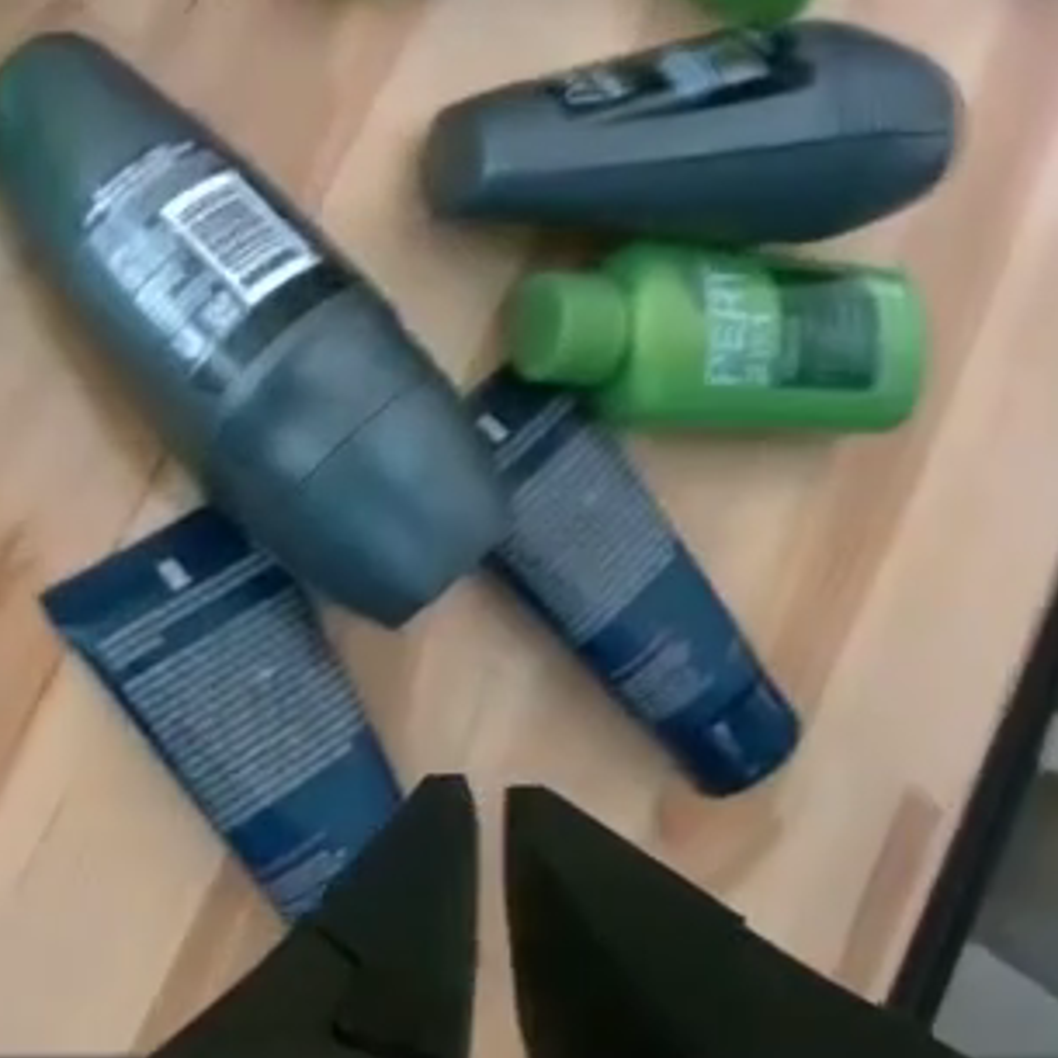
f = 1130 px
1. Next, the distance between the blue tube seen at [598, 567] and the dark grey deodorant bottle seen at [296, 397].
about 82 mm
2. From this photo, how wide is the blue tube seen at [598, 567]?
about 33 mm
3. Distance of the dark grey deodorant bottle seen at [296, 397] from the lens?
about 179 mm
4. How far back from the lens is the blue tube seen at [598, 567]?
about 232 mm
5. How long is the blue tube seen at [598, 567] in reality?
about 101 mm
